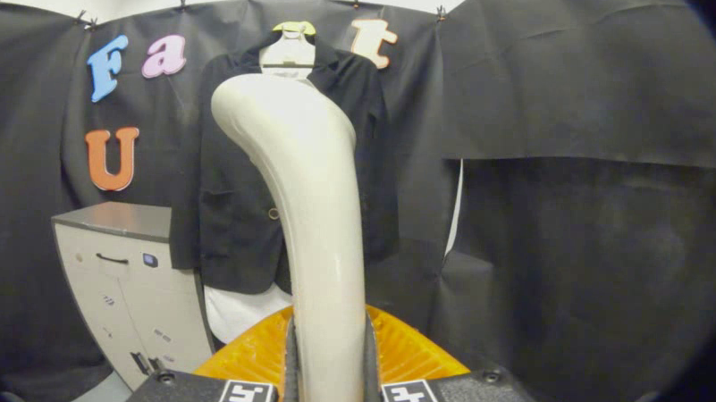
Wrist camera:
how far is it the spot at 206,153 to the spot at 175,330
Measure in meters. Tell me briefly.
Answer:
roughly 0.548 meters
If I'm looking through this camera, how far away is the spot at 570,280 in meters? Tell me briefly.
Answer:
Maybe 0.555 meters.
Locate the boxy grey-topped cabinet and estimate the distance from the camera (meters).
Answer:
136,288, 0.562 meters
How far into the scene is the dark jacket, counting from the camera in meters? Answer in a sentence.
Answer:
The depth is 0.534 meters.
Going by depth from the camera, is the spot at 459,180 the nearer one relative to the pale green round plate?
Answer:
There isn't a pale green round plate in this view.
